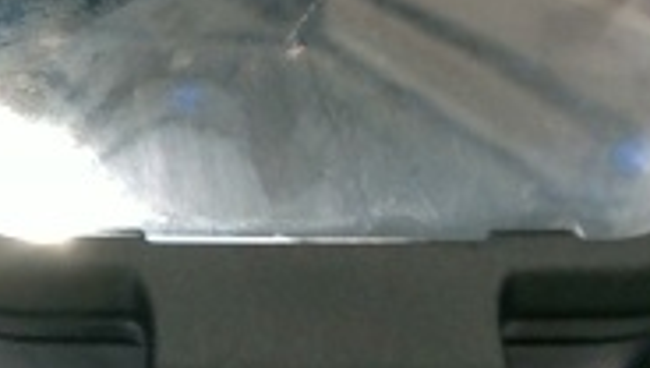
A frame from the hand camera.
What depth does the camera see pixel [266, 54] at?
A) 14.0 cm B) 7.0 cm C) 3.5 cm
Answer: B
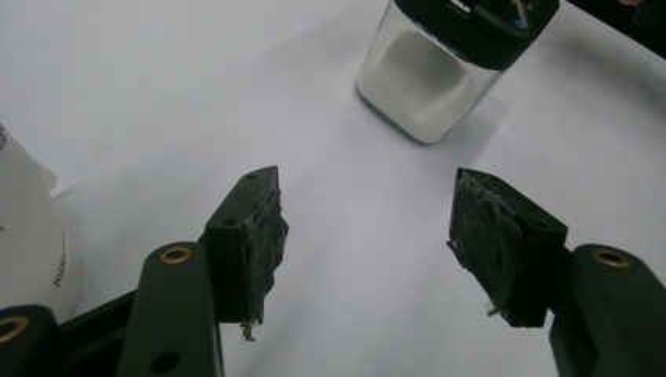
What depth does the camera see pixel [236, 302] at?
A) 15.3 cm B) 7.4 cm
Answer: B
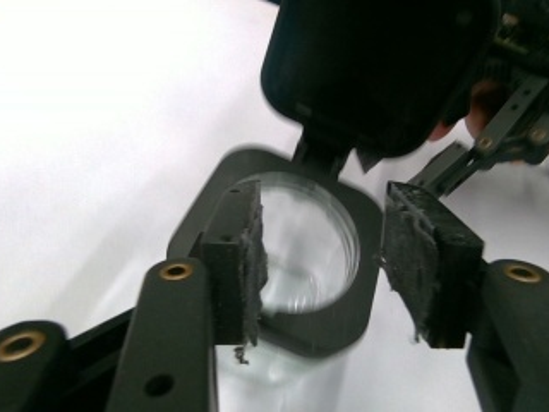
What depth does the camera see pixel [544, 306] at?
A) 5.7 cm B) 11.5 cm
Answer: A
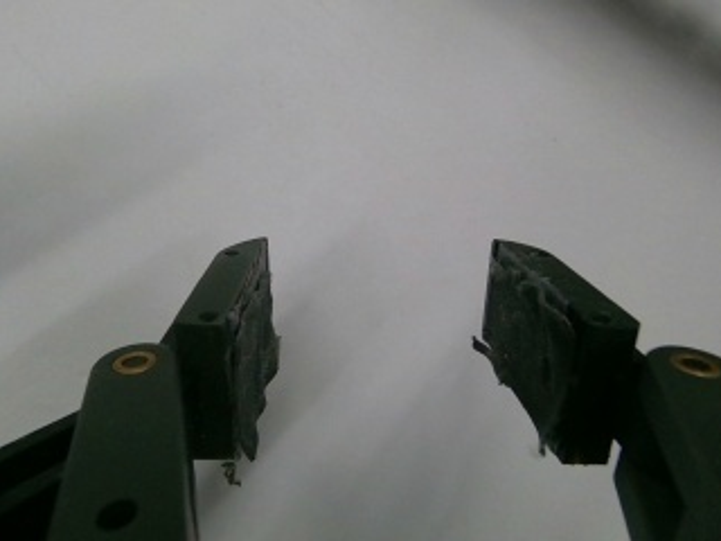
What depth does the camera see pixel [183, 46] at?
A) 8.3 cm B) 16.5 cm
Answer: B
